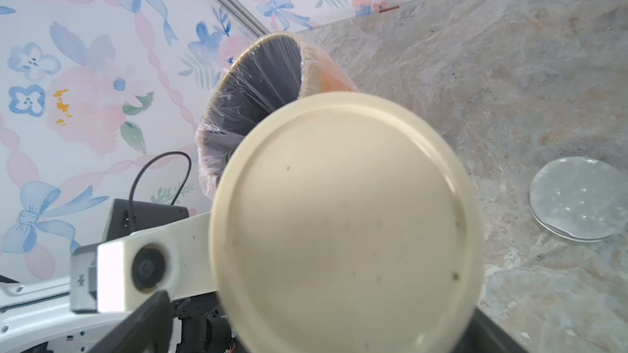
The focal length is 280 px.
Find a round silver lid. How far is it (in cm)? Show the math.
Location: (581, 193)
Edge pixels: (581, 157), (581, 241)
Size in the image = 241 - 157 = 84 px
Actual size ≈ 8.3 cm
Distance from the camera = focal length × actual size / size in the image = 280 × 8.3 / 84 = 27.7 cm
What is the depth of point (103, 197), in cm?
67.7
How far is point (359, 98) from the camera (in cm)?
8.5
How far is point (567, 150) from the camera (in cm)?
36.8
